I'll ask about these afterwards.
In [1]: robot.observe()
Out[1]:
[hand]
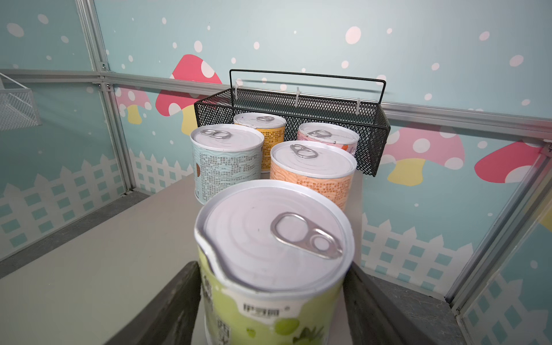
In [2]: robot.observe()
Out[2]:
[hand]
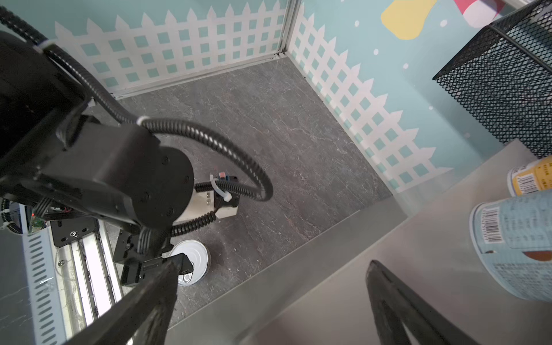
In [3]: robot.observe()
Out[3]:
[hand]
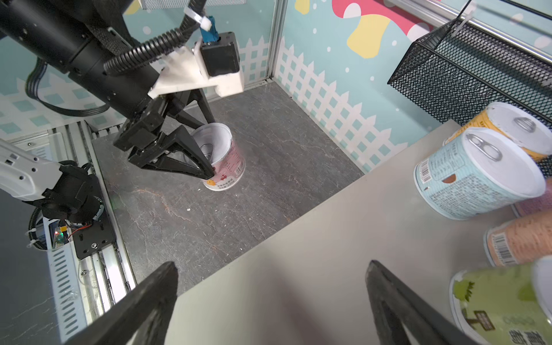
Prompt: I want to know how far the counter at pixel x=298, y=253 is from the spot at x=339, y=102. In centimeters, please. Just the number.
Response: 65.4

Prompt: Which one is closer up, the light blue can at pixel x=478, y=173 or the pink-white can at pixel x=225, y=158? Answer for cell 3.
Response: light blue can

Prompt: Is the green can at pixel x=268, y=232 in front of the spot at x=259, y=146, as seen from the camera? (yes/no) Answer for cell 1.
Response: Yes.

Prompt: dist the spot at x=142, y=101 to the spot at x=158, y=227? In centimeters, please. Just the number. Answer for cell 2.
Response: 55.6

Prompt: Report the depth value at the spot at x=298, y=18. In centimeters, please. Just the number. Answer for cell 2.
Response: 71.8

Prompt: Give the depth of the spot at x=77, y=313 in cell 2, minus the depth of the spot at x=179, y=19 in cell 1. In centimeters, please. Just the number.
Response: -19.2

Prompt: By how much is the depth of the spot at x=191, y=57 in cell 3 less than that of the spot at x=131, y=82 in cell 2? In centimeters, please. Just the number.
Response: 43.4

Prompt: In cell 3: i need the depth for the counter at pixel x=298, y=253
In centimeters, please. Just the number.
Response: 16.7

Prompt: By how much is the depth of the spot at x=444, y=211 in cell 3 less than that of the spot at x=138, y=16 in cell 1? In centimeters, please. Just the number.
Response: 37.2

